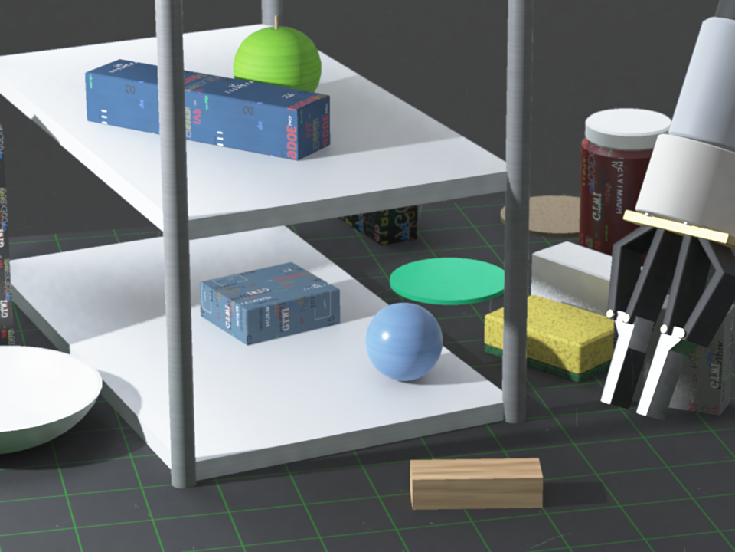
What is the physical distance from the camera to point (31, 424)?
1.823m

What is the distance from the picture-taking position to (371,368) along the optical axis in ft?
6.205

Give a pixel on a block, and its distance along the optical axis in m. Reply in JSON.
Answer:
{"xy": [476, 484], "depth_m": 1.695}

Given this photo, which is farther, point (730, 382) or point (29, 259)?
point (29, 259)

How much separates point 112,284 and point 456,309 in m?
0.277

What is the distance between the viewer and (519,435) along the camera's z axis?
1.811 m

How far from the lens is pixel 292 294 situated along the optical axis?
195.3 cm

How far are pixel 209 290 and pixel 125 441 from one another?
20.0 centimetres

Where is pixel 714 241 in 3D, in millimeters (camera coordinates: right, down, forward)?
(204, -20, 1507)

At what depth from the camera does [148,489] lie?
5.678ft

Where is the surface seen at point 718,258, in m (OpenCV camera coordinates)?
(0.205, -0.010, 1.497)

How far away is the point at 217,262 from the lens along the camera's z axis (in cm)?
210.4

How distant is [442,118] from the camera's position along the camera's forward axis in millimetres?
4593

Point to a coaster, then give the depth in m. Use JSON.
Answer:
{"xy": [448, 281], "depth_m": 2.089}

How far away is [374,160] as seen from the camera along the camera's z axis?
1.794m

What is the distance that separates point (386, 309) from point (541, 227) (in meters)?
0.388

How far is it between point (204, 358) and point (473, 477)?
29.7 centimetres

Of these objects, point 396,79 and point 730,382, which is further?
point 396,79
